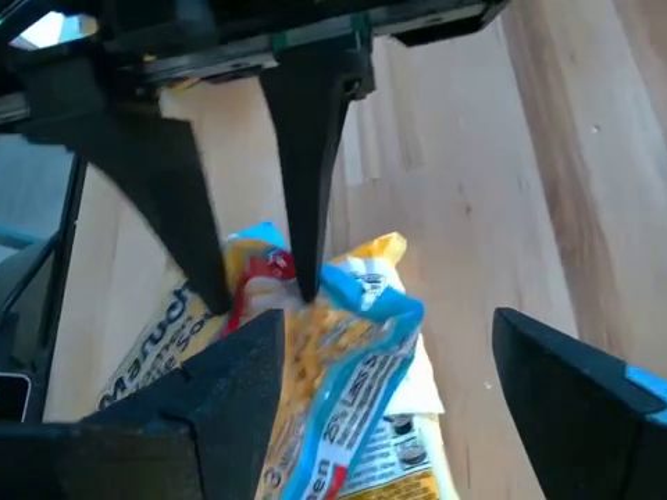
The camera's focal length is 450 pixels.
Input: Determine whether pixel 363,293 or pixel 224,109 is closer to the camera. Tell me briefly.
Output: Pixel 363,293.
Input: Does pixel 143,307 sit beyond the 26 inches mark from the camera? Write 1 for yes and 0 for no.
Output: 0
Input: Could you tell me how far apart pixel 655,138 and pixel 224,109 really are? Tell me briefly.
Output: Somewhere around 9.3 inches.
